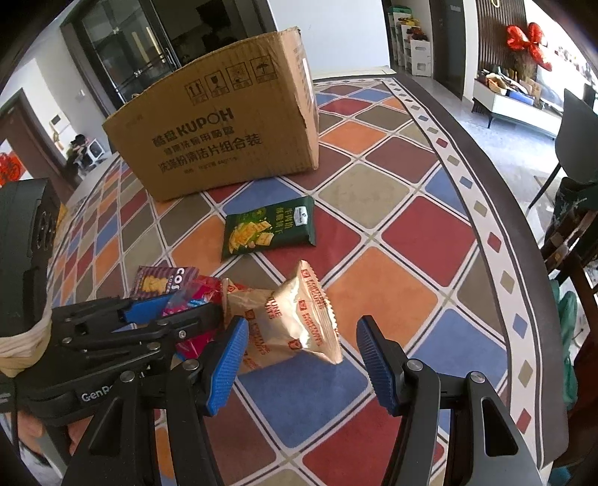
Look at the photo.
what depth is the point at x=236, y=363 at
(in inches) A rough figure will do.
Its depth is about 4 inches.
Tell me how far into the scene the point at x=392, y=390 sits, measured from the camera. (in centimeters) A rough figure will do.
It's 7 centimeters away.
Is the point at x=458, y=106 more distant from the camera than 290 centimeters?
Nope
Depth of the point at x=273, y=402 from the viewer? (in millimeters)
Maybe 127 millimeters.
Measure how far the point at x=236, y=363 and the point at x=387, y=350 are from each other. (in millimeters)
Best guess: 66 millimeters.
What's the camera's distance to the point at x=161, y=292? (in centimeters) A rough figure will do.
Close to 19 centimeters.
